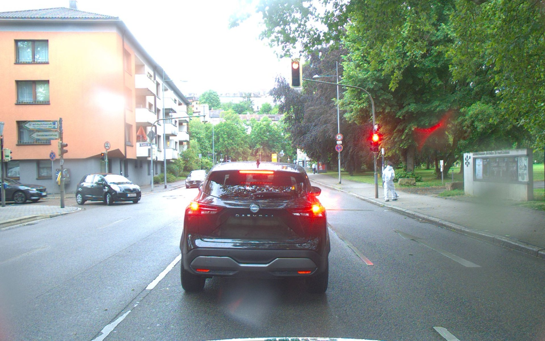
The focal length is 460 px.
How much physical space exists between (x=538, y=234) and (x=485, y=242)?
104 centimetres

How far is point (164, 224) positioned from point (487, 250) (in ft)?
27.4

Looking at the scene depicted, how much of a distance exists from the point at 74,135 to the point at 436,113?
1045 inches

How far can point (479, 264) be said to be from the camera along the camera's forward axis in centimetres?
751

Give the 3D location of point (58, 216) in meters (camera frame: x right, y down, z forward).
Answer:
(-8.27, 1.74, 17.38)

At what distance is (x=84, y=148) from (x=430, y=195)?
2412 cm

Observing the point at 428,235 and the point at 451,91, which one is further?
the point at 451,91

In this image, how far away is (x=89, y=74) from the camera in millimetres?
33206

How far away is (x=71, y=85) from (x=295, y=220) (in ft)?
106

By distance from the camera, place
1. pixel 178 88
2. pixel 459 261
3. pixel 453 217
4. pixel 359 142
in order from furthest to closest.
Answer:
pixel 178 88
pixel 359 142
pixel 453 217
pixel 459 261

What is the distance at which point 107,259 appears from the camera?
26.1 feet

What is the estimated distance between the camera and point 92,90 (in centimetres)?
3320

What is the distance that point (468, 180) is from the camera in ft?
68.0

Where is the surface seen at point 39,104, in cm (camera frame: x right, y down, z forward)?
(-1711, -430, 3305)

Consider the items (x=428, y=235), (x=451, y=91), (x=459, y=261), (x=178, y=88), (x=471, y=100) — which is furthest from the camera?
(x=178, y=88)

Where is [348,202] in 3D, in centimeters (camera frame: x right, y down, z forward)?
(331, 151, 2120)

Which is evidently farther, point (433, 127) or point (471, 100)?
point (433, 127)

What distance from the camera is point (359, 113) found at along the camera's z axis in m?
31.9

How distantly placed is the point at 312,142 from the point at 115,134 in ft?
89.1

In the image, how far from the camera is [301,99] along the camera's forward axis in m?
63.9

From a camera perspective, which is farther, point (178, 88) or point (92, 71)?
point (178, 88)

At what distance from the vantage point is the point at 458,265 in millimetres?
7556

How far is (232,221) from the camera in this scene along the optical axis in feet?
16.8
